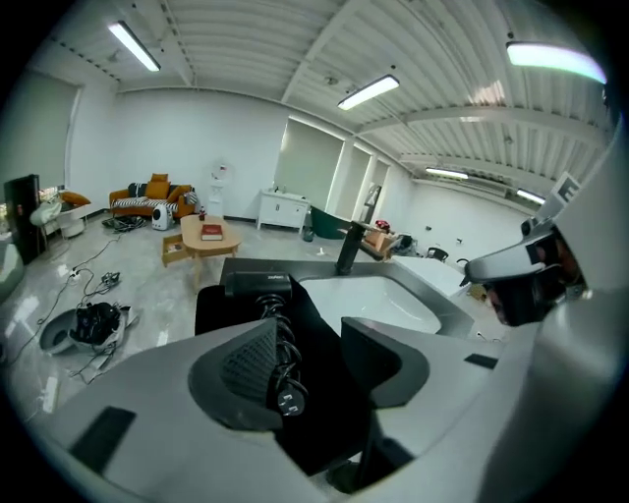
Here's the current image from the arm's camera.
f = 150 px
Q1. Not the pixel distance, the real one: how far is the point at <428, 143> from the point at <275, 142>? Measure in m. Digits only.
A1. 3.47

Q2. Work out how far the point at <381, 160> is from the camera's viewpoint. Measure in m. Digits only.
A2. 4.01

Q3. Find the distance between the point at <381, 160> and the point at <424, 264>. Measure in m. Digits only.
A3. 3.88

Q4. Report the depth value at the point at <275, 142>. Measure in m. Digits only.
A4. 2.81

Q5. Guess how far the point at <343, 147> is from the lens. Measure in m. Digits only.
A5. 3.49

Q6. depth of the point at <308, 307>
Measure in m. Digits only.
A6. 0.30

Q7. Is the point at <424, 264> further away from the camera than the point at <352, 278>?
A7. yes

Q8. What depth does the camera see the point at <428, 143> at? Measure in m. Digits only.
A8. 2.44

